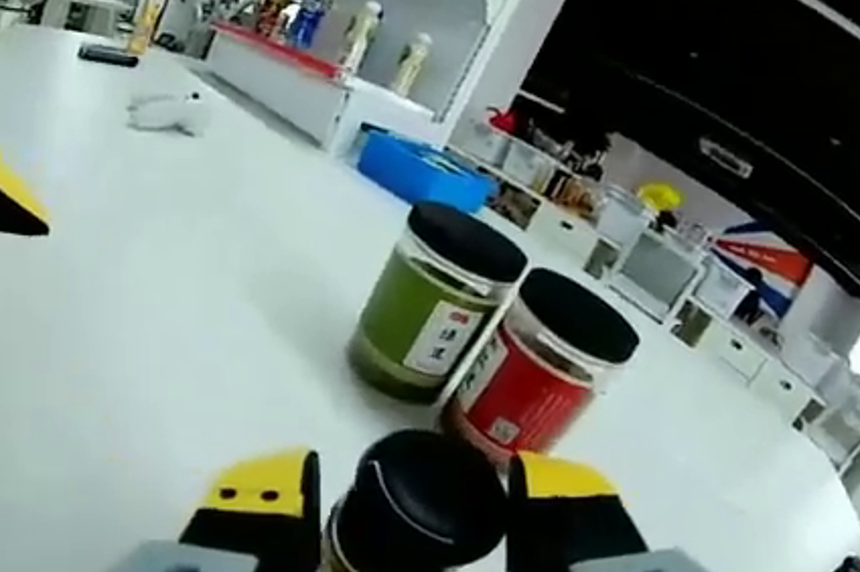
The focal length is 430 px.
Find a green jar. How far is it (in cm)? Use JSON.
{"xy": [451, 268], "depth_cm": 25.3}
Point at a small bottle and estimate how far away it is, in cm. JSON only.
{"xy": [420, 512], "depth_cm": 8.1}
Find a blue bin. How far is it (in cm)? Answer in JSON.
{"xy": [416, 171], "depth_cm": 78.8}
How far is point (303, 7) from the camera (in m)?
0.93
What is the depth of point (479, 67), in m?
1.07
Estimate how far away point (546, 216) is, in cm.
235.8
